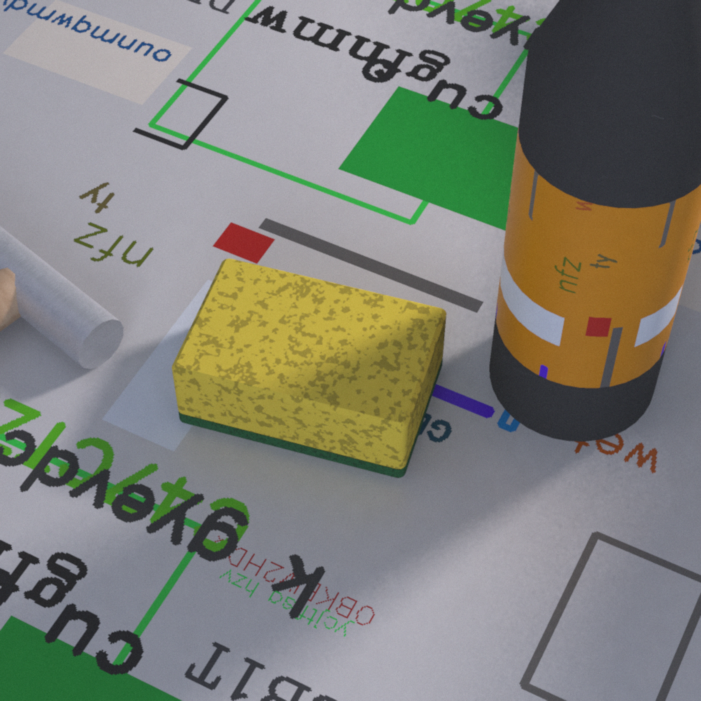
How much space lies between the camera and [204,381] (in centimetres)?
63.9

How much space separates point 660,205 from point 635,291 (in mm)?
48

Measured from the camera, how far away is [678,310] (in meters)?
0.711

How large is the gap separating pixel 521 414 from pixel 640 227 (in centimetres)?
13.7

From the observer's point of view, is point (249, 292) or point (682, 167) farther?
point (249, 292)

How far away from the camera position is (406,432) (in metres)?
0.627

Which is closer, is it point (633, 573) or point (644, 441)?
point (633, 573)

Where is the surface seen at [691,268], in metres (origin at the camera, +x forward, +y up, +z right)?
(0.728, 0.040, 0.166)

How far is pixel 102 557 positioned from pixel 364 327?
0.149 metres

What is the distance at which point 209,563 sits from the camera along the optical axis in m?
0.626

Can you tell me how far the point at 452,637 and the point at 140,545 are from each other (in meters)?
0.137

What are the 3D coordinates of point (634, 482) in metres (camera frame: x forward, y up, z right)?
(0.651, -0.058, 0.124)

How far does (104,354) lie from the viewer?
688mm

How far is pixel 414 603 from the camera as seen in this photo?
615mm

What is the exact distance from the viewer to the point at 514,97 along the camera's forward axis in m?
0.803

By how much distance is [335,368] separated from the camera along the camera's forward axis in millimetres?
639

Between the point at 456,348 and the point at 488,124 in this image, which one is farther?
the point at 488,124
